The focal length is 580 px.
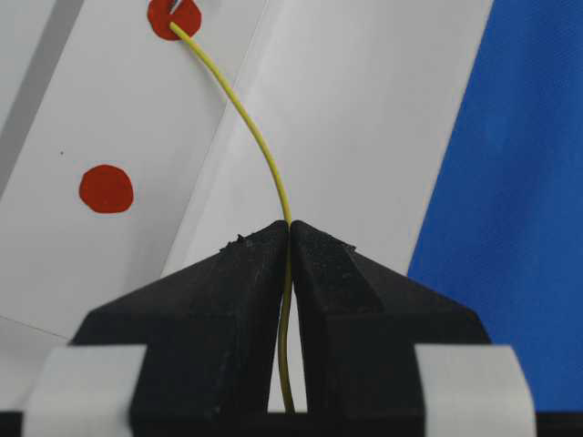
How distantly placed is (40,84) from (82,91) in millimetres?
18

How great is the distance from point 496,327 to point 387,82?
10.7 centimetres

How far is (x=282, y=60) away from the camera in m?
0.215

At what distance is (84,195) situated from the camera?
0.181m

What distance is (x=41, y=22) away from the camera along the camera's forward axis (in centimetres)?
19.7

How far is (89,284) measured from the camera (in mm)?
181

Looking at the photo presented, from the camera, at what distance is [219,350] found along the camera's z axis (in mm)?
69

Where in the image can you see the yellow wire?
[261,144]

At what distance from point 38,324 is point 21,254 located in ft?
0.073

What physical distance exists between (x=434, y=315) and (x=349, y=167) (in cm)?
14.8

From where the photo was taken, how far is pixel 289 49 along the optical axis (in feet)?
0.709

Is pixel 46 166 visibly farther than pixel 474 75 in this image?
No

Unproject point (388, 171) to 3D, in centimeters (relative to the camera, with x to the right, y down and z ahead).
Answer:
(4.1, -1.6, 22.4)

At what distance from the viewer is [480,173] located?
0.769 feet

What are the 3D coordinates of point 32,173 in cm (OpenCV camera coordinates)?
(-7.7, -1.3, 17.9)

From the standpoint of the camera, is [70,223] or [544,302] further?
[544,302]

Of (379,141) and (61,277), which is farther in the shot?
(379,141)

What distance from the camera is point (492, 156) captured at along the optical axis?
236 millimetres
